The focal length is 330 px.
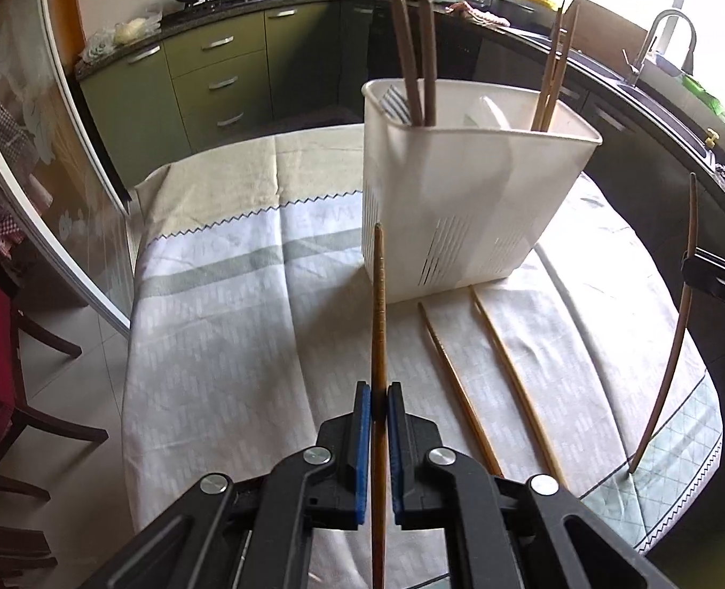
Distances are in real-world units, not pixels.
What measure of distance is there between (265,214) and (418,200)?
0.196 metres

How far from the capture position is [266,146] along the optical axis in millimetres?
383

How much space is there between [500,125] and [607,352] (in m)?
0.222

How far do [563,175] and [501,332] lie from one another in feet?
0.444

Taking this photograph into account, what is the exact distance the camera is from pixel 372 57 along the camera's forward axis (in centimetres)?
123.0

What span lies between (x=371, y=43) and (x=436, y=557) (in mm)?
1660

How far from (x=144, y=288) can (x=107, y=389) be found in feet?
3.253

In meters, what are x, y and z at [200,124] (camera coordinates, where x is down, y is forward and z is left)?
(-0.848, 1.328, 0.805)

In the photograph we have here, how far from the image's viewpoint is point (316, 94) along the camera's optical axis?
1575 millimetres

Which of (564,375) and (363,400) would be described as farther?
(564,375)

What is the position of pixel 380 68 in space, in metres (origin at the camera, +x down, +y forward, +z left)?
(-1.031, 1.238, -0.071)

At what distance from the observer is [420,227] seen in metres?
0.185

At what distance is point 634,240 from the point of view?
32.7cm

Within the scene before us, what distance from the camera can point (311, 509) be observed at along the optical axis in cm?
6.5

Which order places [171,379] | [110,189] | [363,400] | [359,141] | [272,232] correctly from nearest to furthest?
1. [363,400]
2. [171,379]
3. [272,232]
4. [359,141]
5. [110,189]

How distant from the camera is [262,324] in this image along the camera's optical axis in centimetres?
24.8

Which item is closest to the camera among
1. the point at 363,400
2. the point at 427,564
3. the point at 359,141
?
the point at 363,400

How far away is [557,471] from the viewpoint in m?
0.186

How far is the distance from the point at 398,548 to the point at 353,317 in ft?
0.567

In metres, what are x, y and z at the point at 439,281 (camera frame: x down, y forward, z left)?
(-0.010, 0.247, -0.059)

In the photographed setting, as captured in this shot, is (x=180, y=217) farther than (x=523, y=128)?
Yes

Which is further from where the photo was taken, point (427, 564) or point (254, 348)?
point (254, 348)

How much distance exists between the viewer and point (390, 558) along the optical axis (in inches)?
6.32
